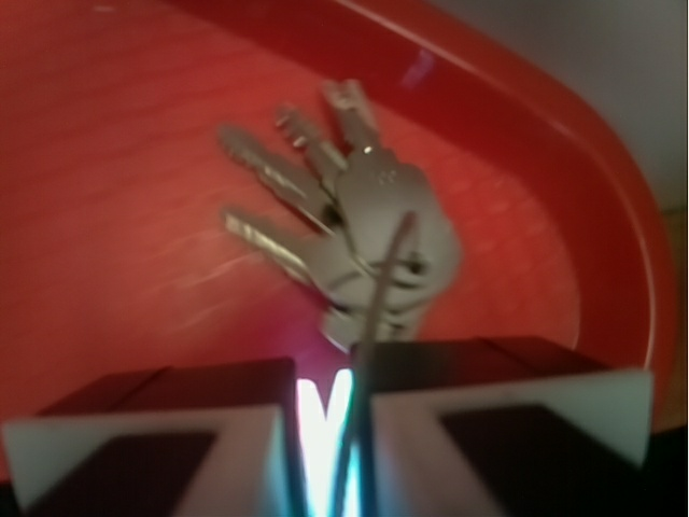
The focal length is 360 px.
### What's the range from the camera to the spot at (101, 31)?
~7.8 centimeters

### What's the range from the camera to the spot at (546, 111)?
~8.0 centimeters

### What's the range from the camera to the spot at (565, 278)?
~9.3 centimeters

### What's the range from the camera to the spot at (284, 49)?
~8.3 centimeters

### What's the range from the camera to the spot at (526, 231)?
~9.2 centimeters

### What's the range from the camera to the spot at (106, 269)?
~7.4 centimeters

